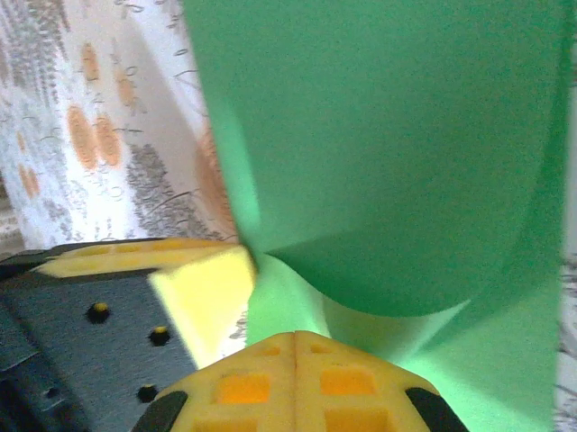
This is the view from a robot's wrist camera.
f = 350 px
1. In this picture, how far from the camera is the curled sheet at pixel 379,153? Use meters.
0.083 meters
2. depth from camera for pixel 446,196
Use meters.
0.075 meters
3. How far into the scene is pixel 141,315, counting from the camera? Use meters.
0.096 meters
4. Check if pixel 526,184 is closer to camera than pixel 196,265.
Yes
